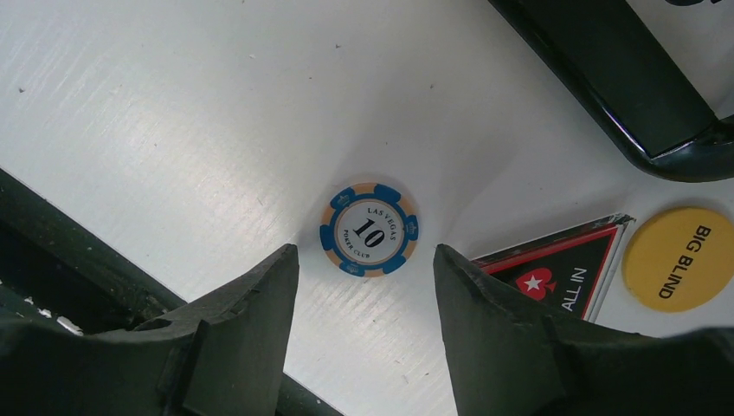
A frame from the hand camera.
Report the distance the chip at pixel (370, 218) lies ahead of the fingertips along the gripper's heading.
12 mm

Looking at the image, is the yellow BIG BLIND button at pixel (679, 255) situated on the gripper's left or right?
Right

